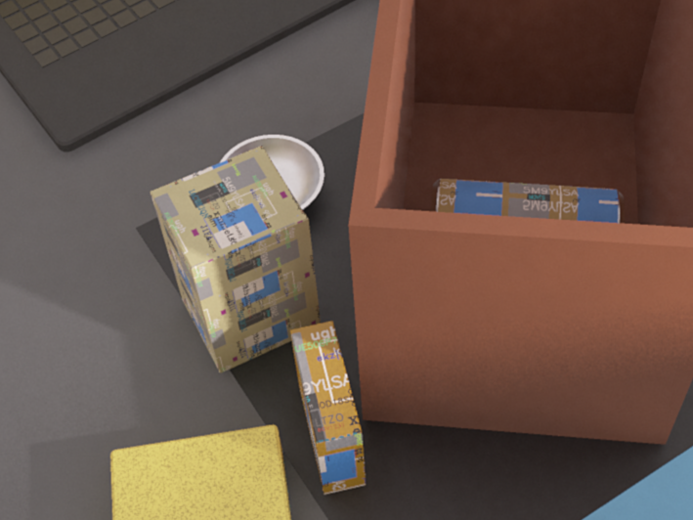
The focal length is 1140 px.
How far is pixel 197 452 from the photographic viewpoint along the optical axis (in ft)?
2.368

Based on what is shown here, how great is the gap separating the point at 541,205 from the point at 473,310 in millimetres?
175

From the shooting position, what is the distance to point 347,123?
923mm

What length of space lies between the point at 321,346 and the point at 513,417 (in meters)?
0.137

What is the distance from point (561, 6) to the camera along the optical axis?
827 millimetres

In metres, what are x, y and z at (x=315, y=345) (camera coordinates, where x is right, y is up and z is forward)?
(-0.020, -0.054, 0.715)

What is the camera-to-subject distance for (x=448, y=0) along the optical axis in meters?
0.835

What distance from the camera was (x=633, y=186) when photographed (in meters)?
0.869

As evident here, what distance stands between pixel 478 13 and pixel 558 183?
14.3 centimetres

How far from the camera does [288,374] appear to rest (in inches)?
31.19

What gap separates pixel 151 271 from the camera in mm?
849

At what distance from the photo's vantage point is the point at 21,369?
806 mm

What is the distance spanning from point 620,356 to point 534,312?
0.067 metres

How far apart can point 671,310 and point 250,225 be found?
10.09 inches

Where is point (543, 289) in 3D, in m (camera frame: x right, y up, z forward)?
(0.107, -0.016, 0.618)

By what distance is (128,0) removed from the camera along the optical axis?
100.1 cm

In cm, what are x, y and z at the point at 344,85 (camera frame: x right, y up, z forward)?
(-0.2, 14.5, 94.9)

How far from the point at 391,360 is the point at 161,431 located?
178 mm
